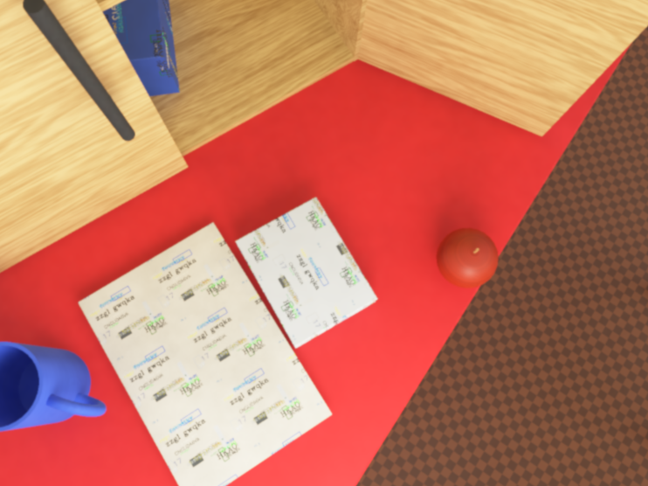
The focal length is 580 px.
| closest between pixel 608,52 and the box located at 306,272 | pixel 608,52 |
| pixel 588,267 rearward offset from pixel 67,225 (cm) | 93.9 |
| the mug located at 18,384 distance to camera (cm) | 56.0 |
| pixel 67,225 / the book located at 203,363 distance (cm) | 19.6 |
